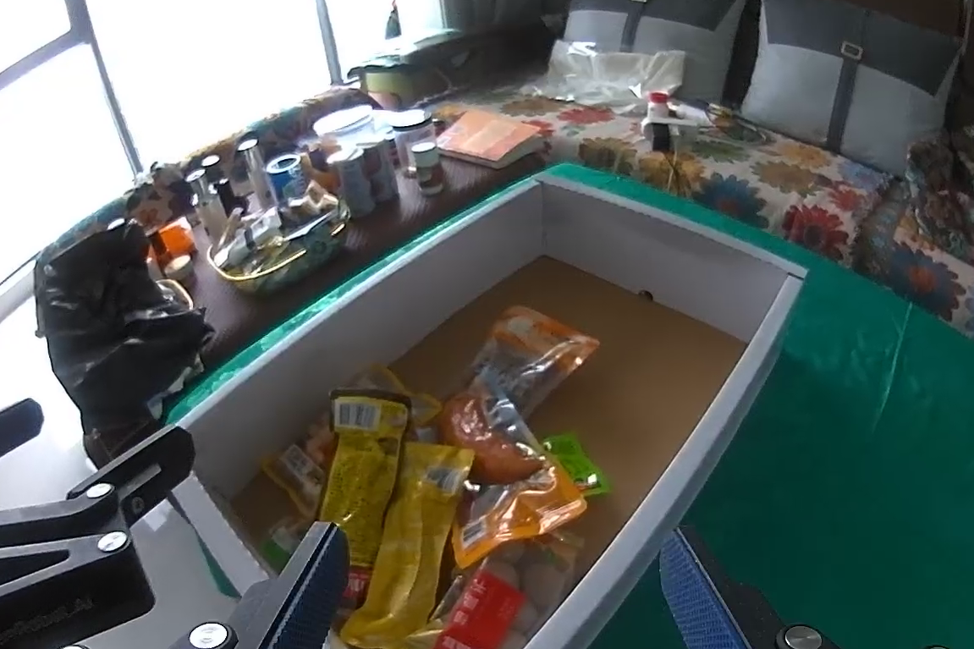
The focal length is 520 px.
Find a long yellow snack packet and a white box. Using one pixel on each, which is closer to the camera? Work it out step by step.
Long yellow snack packet: pixel (365, 477), depth ≈ 35.8 cm
White box: pixel (727, 418), depth ≈ 30.9 cm
Depths: 30.9 < 35.8
Answer: white box
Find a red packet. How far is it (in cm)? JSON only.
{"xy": [475, 625], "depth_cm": 27.8}
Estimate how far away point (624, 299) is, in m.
0.542
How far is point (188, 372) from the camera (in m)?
0.565
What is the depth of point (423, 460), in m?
0.383
